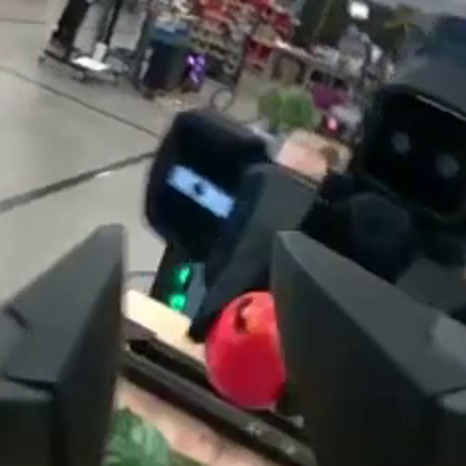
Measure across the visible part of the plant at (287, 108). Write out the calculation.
Real span ≈ 15.1 cm
Edge pixels: (261, 114), (312, 104)
Span in pixels = sqrt((312 - 261)^2 + (114 - 104)^2) = 52 px
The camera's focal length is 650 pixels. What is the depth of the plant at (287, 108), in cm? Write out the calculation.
Depth = focal length * real span / span in pixels = 650 * 15.1 / 52 = 188.8 cm
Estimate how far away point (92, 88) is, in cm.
573.1
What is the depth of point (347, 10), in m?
5.002
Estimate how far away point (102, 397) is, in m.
0.082
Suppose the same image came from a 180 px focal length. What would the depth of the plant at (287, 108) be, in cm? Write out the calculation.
Depth = focal length * real span / span in pixels = 180 * 15.1 / 52 = 52.3 cm
